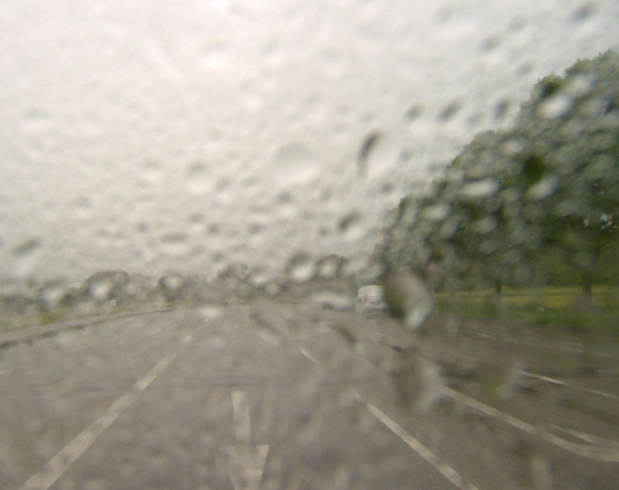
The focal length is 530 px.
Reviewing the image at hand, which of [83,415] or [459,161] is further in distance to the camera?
[459,161]

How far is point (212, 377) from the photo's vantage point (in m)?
10.1

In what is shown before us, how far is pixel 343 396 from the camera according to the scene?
831 centimetres

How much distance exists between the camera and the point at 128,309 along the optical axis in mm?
46338

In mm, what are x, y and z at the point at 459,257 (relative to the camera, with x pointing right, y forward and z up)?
(11589, 46378, -1216)

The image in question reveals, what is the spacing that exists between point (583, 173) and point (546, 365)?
19096 mm

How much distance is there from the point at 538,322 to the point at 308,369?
13.8m

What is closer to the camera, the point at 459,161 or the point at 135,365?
the point at 135,365

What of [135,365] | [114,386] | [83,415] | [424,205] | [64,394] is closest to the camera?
[83,415]

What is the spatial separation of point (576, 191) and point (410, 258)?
25454 millimetres

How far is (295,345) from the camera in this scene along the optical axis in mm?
16079

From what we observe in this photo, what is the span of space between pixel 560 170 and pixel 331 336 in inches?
560

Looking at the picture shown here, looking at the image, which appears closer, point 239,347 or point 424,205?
point 239,347

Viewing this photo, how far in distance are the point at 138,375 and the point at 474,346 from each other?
372 inches

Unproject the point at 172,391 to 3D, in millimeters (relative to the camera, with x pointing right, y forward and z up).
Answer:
(-2365, 8580, -2488)

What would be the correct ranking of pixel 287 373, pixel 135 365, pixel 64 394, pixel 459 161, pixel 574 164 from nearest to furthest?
1. pixel 64 394
2. pixel 287 373
3. pixel 135 365
4. pixel 574 164
5. pixel 459 161

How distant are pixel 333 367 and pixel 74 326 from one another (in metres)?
19.2

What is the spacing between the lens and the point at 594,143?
85.1ft

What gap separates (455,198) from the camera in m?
37.5

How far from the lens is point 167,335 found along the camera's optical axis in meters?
20.9

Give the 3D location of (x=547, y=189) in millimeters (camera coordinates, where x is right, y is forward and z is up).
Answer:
(10018, 25951, 2251)

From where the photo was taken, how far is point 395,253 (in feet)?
185

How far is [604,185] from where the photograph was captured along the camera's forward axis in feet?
88.4
